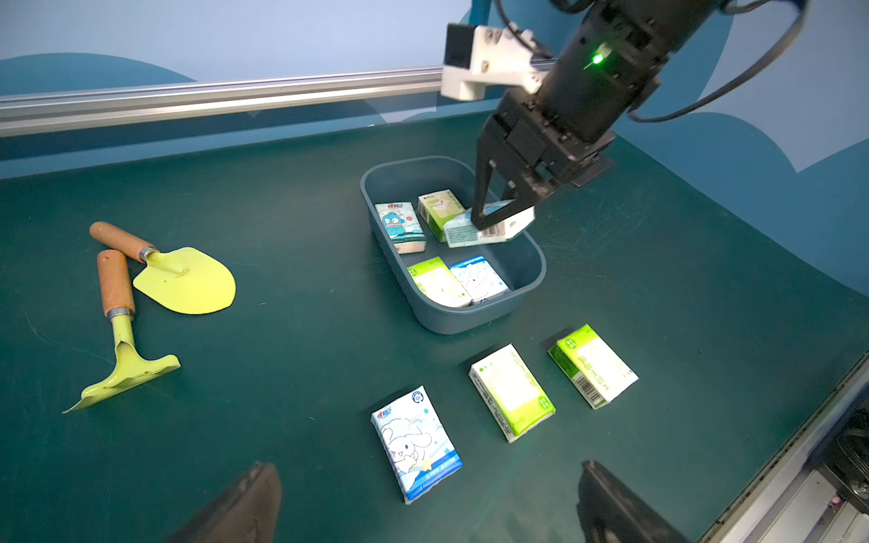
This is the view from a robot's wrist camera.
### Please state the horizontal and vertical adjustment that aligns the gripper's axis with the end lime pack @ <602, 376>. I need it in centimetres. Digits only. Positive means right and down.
[17.5, 12.1]

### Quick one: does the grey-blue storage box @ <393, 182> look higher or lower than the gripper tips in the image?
higher

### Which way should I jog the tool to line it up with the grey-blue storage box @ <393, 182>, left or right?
left

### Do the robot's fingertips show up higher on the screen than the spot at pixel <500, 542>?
yes

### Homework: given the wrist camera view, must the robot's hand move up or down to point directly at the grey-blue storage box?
up

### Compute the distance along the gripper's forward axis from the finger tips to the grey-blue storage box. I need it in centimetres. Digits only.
38.0

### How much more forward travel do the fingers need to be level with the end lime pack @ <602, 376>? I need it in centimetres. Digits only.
17.6

